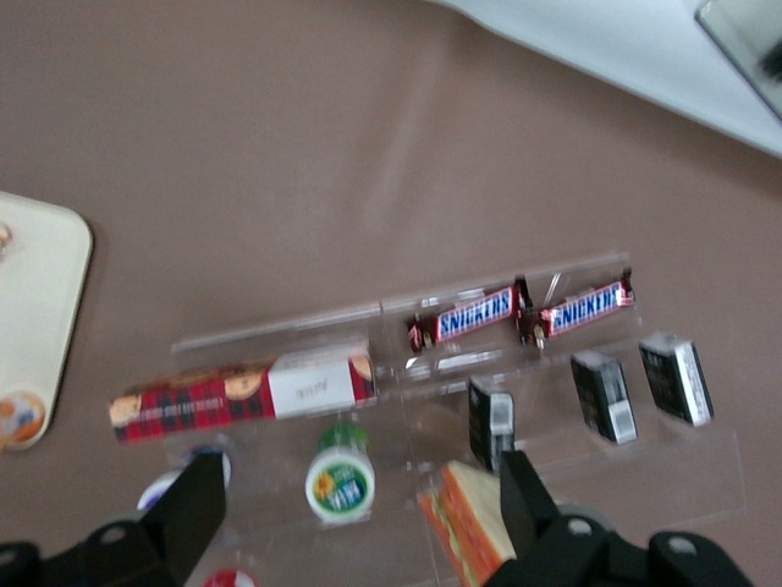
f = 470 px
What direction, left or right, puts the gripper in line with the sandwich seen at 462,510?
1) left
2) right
2
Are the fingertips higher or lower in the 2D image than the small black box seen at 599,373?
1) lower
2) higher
1
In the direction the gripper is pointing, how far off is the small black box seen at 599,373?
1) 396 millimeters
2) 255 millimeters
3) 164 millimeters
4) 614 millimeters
2
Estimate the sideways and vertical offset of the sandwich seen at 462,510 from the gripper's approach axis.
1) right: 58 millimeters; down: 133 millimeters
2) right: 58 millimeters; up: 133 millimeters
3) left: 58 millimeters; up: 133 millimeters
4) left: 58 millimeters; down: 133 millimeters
1
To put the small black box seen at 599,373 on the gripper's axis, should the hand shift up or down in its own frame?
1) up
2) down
2
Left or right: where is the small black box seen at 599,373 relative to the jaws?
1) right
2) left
1
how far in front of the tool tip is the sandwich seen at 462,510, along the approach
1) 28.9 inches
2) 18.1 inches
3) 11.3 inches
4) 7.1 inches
4
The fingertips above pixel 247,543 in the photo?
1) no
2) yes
2
